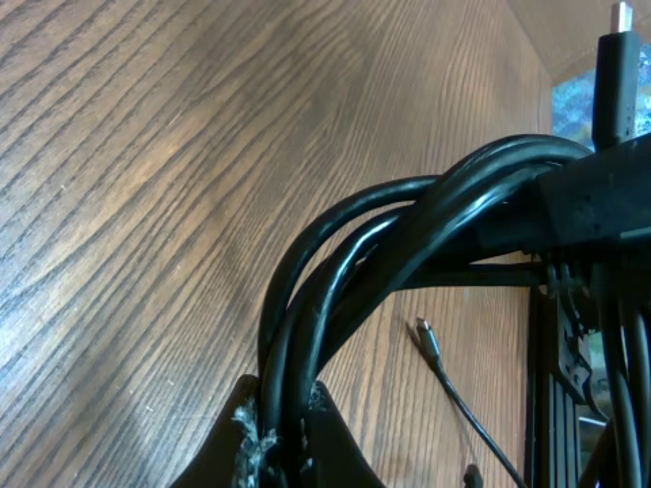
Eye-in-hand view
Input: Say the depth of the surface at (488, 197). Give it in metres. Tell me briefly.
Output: The estimated depth of the surface at (488, 197) from the camera is 0.087 metres.
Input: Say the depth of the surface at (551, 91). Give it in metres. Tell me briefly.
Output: The estimated depth of the surface at (551, 91) from the camera is 0.823 metres.
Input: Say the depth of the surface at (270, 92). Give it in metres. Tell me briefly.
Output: The estimated depth of the surface at (270, 92) from the camera is 0.267 metres.
